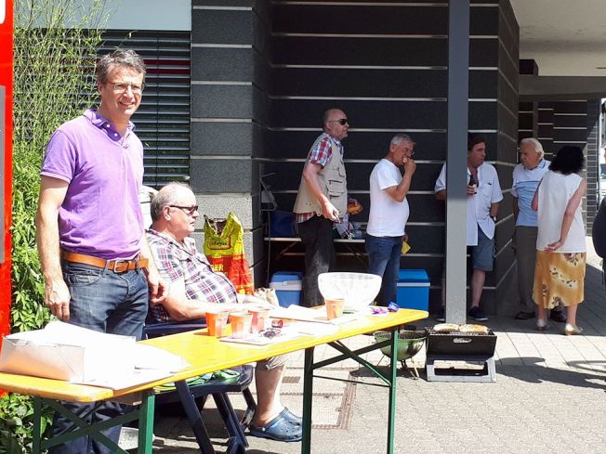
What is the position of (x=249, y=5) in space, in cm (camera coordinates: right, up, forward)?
(-45, 188, 878)

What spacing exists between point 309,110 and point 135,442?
576 centimetres

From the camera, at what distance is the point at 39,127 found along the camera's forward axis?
6.77 m

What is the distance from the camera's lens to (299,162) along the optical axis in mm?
10285

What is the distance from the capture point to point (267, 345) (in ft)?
12.9

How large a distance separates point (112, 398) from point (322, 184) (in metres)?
5.14

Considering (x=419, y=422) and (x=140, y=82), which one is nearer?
(x=140, y=82)

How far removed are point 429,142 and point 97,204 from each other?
635 centimetres

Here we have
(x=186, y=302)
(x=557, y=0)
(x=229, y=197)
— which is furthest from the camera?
(x=557, y=0)

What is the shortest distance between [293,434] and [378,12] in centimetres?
584

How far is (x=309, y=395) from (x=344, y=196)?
13.3 feet

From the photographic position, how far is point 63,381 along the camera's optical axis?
10.6 ft

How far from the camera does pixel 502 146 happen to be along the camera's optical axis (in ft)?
35.8

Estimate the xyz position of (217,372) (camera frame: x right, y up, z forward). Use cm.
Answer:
(-41, -70, 496)

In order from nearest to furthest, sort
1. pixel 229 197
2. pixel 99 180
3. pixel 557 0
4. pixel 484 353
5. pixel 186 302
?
1. pixel 99 180
2. pixel 186 302
3. pixel 484 353
4. pixel 229 197
5. pixel 557 0

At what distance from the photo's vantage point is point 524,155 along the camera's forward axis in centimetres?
1024

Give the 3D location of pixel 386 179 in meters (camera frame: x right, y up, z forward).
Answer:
(0.69, 0.39, 8.55)

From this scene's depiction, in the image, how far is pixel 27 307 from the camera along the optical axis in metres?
5.00

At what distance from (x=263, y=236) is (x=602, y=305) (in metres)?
4.06

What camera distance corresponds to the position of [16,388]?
10.4 feet

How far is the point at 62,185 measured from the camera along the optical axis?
165 inches

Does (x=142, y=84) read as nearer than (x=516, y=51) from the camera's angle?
Yes

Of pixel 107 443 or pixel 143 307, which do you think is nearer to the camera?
pixel 107 443
